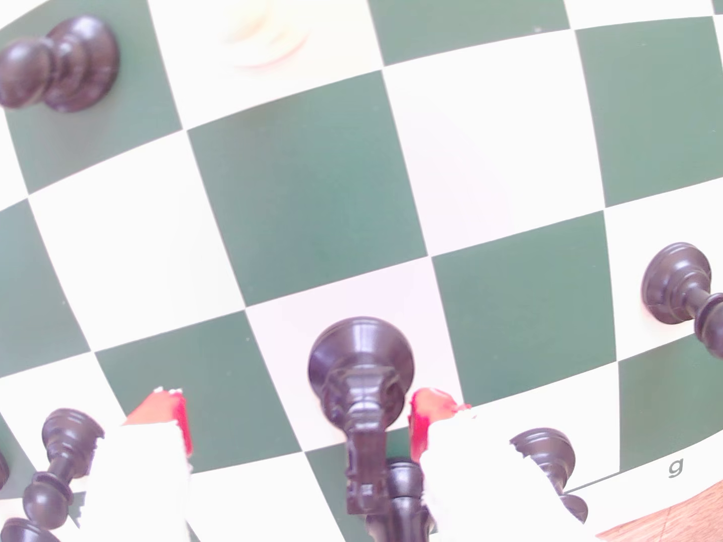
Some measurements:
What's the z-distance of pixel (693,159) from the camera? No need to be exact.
4 inches, roughly.
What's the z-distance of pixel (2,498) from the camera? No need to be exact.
5 inches, roughly.
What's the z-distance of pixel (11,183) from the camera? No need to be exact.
4 inches, roughly.
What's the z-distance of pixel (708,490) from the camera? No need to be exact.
6 inches, roughly.
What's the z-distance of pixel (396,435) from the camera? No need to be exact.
5 inches, roughly.
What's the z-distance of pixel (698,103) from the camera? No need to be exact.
4 inches, roughly.
